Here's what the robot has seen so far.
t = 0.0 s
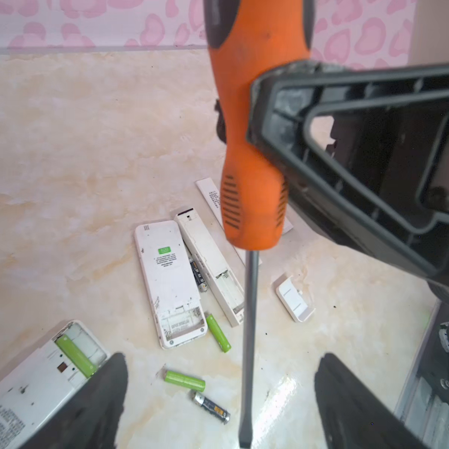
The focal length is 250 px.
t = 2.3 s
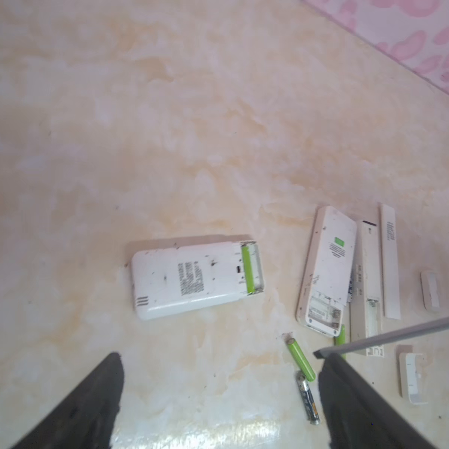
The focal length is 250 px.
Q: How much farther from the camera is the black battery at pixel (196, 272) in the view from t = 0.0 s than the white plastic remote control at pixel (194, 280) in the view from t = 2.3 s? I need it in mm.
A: 93 mm.
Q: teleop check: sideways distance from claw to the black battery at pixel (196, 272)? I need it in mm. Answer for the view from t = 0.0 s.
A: 28 mm left.
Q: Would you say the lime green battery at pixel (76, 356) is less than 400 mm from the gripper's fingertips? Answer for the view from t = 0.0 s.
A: Yes.
